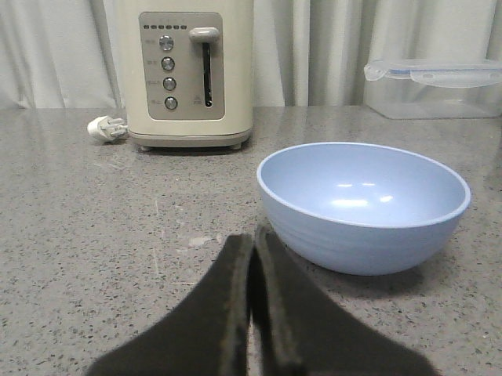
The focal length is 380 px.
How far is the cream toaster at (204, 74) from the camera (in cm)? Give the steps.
Physical span ≈ 13.8 cm
Opposite edges: (124, 74), (252, 74)
Span in the image = 252 - 124 = 128 px
Distance from the camera = focal length × physical span / span in the image = 380 × 13.8 / 128 = 41.0 cm
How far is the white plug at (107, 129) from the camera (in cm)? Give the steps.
Physical span ≈ 3.3 cm
Opposite edges: (107, 116), (107, 142)
Span in the image = 142 - 116 = 26 px
Distance from the camera = focal length × physical span / span in the image = 380 × 3.3 / 26 = 48.2 cm
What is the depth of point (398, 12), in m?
0.661
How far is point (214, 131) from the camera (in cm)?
43.2
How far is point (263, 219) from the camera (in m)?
0.314
